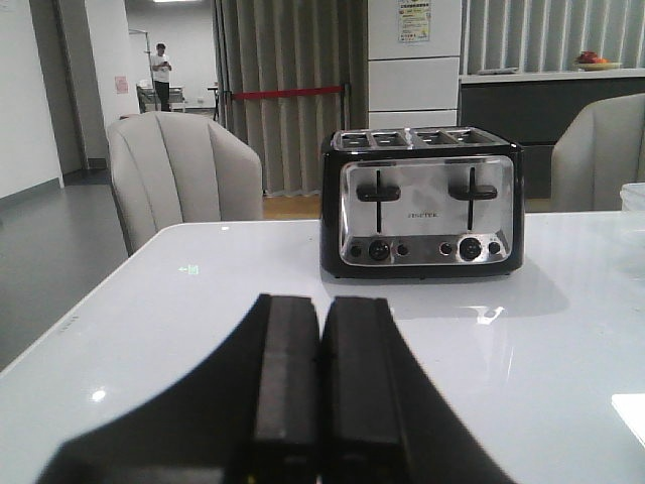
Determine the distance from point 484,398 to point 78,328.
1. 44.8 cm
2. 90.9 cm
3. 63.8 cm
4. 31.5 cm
1. 44.8 cm
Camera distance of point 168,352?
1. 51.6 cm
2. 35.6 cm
1. 51.6 cm
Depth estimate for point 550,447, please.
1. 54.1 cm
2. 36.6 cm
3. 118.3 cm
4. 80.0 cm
2. 36.6 cm
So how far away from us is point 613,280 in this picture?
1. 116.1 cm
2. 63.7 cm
2. 63.7 cm
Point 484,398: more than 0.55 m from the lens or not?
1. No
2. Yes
1. No
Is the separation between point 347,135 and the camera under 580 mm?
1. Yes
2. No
2. No
